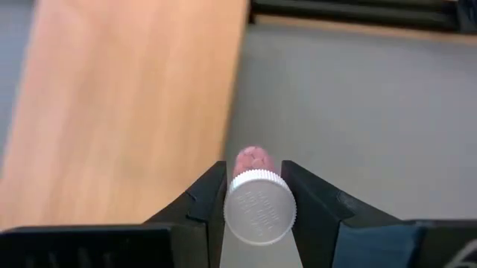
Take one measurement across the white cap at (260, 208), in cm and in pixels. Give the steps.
Real size: about 2.6 cm
Edge pixels: (260, 170), (260, 245)
Size in pixels = 245 - 170 = 75 px
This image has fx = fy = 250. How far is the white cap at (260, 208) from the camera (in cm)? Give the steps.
Depth = focal length * real size / size in pixels = 250 * 2.6 / 75 = 8.7 cm
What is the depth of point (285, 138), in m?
0.228
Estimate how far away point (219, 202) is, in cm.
7.4
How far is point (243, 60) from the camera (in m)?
0.238
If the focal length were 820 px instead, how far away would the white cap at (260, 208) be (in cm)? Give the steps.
Depth = focal length * real size / size in pixels = 820 * 2.6 / 75 = 28.4 cm
